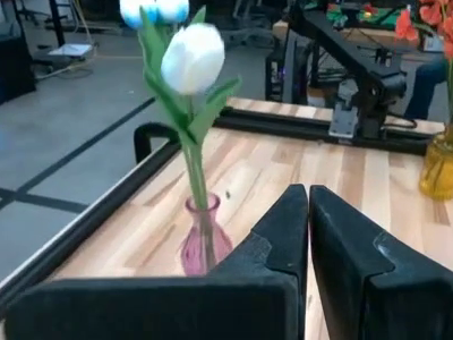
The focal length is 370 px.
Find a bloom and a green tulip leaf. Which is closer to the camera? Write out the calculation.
Bloom: pixel (193, 61), depth: about 20.8 cm
Green tulip leaf: pixel (203, 122), depth: about 27.2 cm
Depths: 20.8 < 27.2
Closer: bloom
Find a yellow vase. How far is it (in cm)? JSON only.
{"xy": [449, 147], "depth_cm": 57.2}
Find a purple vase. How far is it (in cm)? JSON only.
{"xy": [207, 243], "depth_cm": 40.7}
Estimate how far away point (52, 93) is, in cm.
331.6
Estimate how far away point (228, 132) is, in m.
0.801
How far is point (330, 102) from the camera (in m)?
2.347
